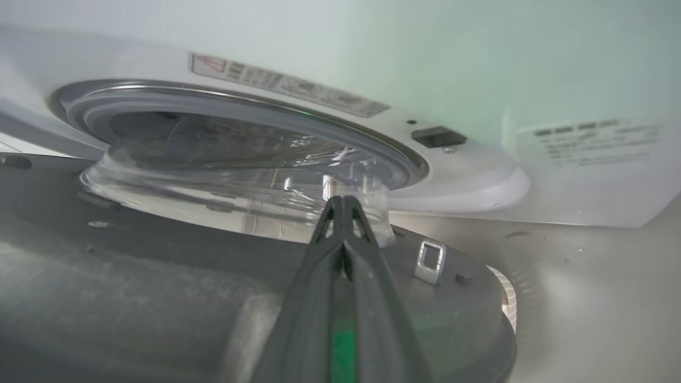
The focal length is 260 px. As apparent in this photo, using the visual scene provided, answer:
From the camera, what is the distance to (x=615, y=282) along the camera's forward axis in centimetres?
40.3

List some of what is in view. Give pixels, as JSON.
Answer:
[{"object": "glass bowl", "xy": [213, 186]}, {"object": "silver latch hook", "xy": [429, 260]}, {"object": "grey gasket", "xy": [239, 103]}]

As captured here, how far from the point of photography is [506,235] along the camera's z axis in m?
0.526

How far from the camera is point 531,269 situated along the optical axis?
1.605ft

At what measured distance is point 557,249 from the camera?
46.7 centimetres

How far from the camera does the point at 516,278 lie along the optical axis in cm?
50.1

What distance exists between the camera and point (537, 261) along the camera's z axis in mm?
484

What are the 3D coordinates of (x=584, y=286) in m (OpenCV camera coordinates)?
(0.423, 0.168, 0.430)

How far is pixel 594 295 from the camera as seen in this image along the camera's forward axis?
420 mm

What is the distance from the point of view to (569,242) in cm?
45.5

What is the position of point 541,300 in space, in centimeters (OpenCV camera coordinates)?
(37.4, 20.6, 47.0)
